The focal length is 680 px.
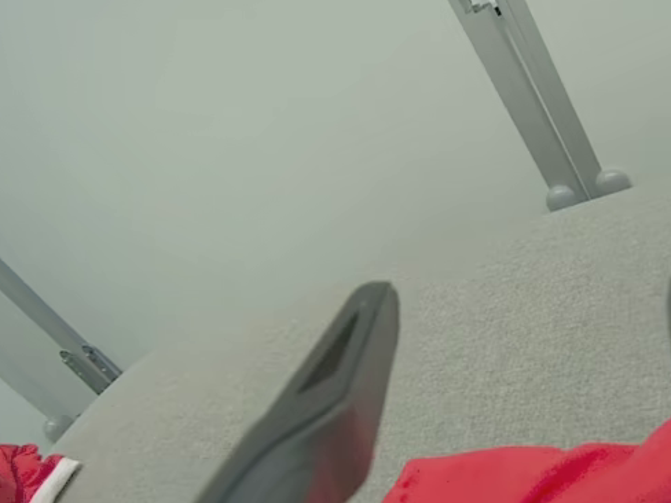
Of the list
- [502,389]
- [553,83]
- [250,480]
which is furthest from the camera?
[553,83]

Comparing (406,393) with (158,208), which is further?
(158,208)

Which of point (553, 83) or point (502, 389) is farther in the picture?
point (553, 83)

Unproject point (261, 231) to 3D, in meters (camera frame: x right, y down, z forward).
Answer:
(-0.102, -0.029, 1.054)

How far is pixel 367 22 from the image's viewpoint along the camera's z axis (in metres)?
0.775

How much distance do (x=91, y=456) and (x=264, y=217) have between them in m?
0.490

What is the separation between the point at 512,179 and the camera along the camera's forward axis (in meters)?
0.818

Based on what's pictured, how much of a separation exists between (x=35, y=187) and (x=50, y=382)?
365mm

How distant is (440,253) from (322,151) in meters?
0.413

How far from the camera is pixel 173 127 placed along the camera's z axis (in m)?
0.998

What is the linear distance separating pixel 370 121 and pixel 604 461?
2.151ft

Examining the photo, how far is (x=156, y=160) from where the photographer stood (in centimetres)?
105.1

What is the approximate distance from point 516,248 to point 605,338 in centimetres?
14.8

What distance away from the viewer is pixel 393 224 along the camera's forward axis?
944 millimetres

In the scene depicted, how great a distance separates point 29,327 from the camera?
4.388 feet

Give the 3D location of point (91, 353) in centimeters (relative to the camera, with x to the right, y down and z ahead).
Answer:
(-45.6, 19.8, 145.8)

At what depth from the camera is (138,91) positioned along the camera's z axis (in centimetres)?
98.3

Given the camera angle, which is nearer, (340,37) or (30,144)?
(340,37)

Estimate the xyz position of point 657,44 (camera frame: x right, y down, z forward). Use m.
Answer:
(0.326, -0.214, 0.643)

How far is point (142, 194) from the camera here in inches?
43.58

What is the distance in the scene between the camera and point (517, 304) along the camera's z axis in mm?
400

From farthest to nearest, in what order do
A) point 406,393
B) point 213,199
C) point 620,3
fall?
point 213,199 > point 620,3 > point 406,393

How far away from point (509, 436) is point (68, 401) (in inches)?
47.11
